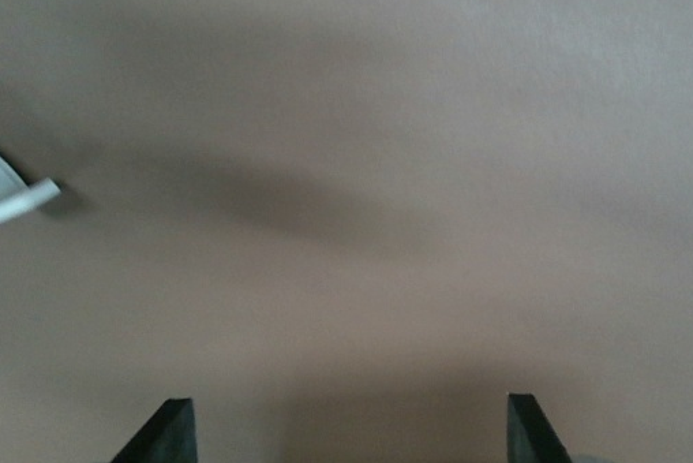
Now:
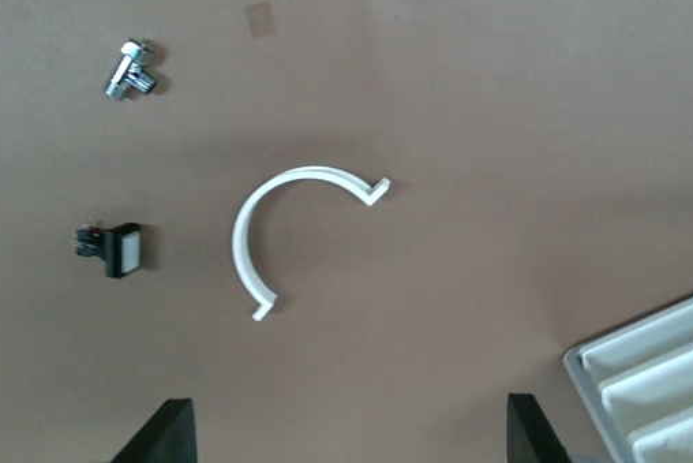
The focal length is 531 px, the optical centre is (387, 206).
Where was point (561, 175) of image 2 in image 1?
[346, 280]
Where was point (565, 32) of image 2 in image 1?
[427, 66]
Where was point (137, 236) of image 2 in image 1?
out of view
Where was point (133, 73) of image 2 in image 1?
out of view
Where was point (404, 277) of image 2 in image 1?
[54, 344]
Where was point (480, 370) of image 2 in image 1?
out of view
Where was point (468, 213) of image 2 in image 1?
[184, 285]
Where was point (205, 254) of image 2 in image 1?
out of view
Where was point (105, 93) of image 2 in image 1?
out of view
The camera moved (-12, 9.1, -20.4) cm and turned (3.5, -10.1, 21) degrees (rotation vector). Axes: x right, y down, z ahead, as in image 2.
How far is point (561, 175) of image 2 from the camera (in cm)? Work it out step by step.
Match in image 1: (346, 280)
Lens distortion: small
Corrected for the turn = (346, 280) rotated by (-3.5, 10.1, -21) degrees = (474, 306)
Parallax in y = 306 - 175 = 131 px
Pixels from centre = 306 - 206 = 100 px
Depth = (focal length * move down - pixels from centre * move ahead) / parallax = (531 * 9.1 - 100 * (-20.4)) / 131 = (4832.1 - (-2040)) / 131 = 6872.1 / 131 = 52.5 cm
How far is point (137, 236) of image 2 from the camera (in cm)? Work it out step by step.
Match in image 1: out of view, so can't triangulate
Depth ≈ 53.8 cm
